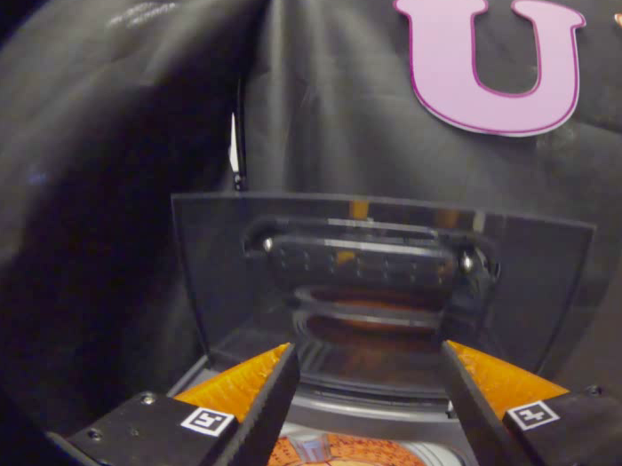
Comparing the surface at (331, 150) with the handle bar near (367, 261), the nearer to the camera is the handle bar near (367, 261).
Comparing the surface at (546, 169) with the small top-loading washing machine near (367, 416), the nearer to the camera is the small top-loading washing machine near (367, 416).
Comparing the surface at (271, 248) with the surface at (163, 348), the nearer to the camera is the surface at (271, 248).
